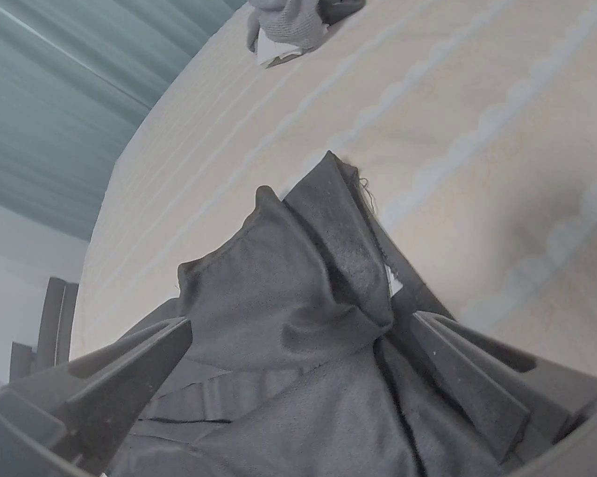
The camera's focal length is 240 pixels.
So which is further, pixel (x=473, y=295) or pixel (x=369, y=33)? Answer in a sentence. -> Between pixel (x=473, y=295) and pixel (x=369, y=33), the greater distance from the camera belongs to pixel (x=369, y=33).
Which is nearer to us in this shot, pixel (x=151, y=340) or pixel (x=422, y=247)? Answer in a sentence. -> From the camera's viewpoint, the closer of pixel (x=151, y=340) and pixel (x=422, y=247) is pixel (x=151, y=340).
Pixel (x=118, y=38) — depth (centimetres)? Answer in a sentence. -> From the lens, pixel (x=118, y=38) is about 83.8 cm away.
